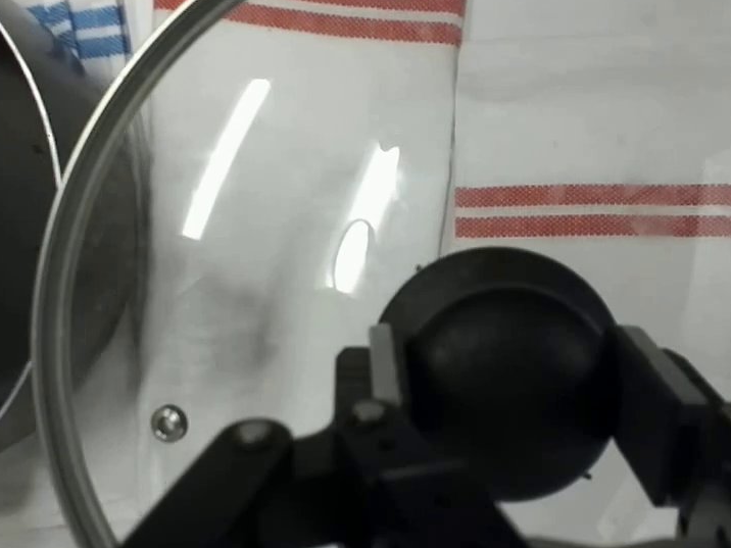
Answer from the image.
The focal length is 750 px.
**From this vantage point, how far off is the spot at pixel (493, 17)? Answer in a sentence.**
Along the camera's viewing axis, the spot at pixel (493, 17) is 0.358 m out.

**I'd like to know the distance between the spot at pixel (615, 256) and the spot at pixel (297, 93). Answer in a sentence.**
Measured point to point, the spot at pixel (615, 256) and the spot at pixel (297, 93) are 0.172 m apart.

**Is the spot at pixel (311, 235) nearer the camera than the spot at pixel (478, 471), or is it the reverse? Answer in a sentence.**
Between the spot at pixel (311, 235) and the spot at pixel (478, 471), the one more in the foreground is the spot at pixel (478, 471).

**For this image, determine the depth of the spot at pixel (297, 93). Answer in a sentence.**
The distance between the lens and the spot at pixel (297, 93) is 0.370 m.

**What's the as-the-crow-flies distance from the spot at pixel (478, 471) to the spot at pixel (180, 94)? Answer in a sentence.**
A straight line from the spot at pixel (478, 471) to the spot at pixel (180, 94) would be 0.281 m long.

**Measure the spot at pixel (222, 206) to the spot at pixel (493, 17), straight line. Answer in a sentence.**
The spot at pixel (222, 206) and the spot at pixel (493, 17) sit about 0.160 m from each other.

